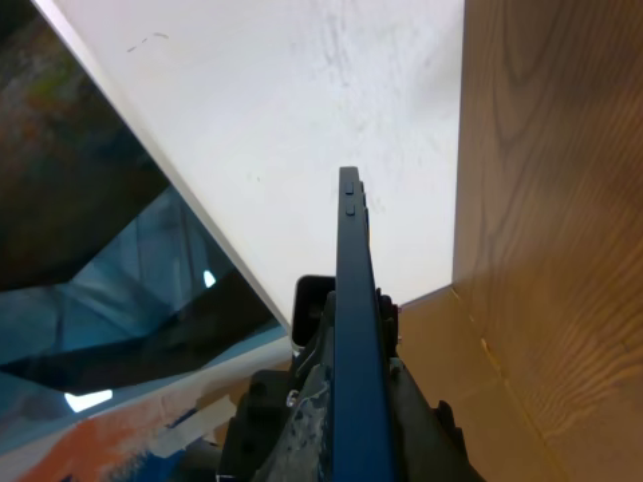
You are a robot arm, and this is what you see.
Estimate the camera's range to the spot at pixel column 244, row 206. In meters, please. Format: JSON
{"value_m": 0.579}
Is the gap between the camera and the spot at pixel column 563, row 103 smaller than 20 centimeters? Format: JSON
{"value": false}
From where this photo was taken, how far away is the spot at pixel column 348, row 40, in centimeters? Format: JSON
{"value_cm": 43.6}
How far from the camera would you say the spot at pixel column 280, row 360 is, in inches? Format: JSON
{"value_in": 36.9}
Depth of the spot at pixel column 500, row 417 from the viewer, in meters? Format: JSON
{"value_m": 0.804}
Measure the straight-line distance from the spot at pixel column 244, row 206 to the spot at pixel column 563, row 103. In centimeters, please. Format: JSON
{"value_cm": 38.6}
